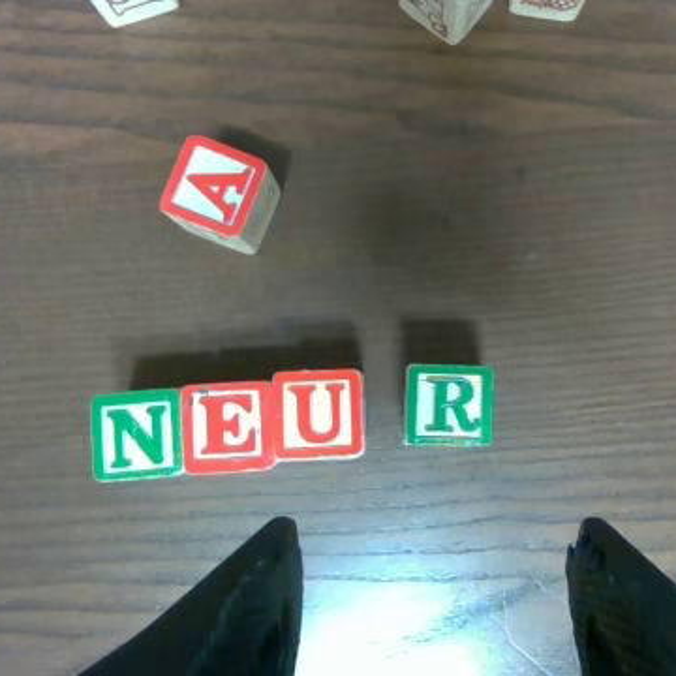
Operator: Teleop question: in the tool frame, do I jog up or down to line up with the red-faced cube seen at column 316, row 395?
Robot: It's down.
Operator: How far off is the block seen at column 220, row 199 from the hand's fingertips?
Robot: About 15.9 cm.
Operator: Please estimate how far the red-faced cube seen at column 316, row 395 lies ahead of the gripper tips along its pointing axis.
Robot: Around 10.8 cm forward.
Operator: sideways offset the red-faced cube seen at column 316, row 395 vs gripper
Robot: I'd say 3.9 cm left.
